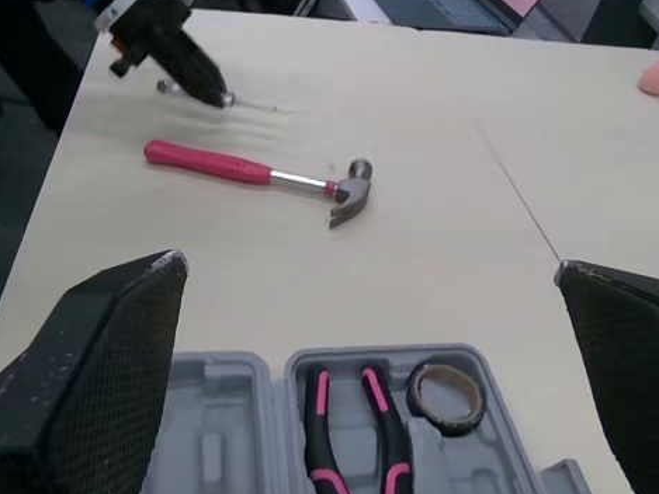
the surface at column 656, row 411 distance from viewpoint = 2.9 inches.
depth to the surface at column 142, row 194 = 16.2 inches.
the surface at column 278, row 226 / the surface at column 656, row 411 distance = 13.6 inches.
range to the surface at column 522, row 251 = 16.8 inches.
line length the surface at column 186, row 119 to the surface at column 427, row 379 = 12.4 inches.
